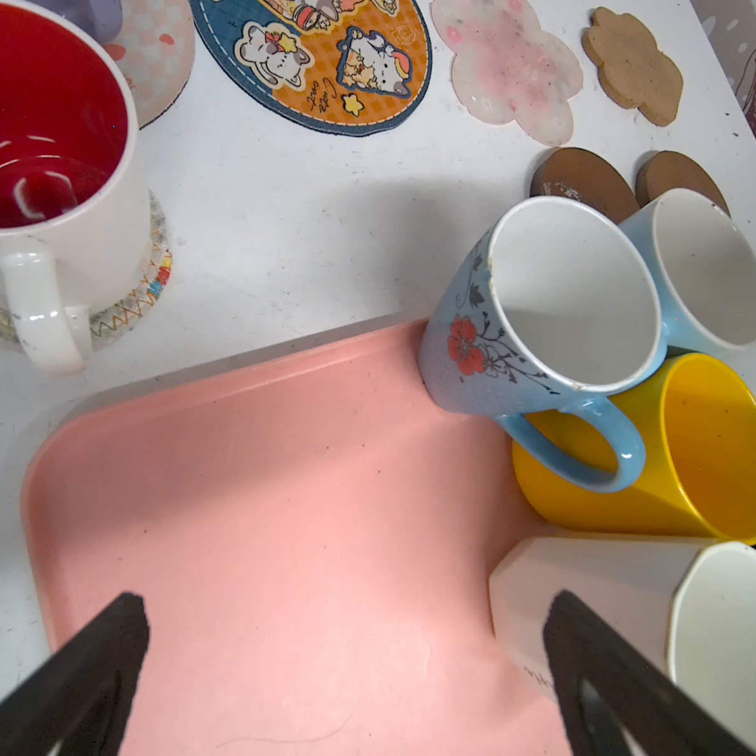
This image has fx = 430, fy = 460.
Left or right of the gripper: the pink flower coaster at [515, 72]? Right.
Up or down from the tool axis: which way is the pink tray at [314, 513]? Down.
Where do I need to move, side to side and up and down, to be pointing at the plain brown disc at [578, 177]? 191 millimetres to the right, 63 millimetres up.
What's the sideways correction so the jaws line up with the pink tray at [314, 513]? 15 millimetres to the left.
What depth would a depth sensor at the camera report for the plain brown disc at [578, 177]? Around 344 millimetres.
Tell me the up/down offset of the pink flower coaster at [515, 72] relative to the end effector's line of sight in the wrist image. 136 millimetres up.
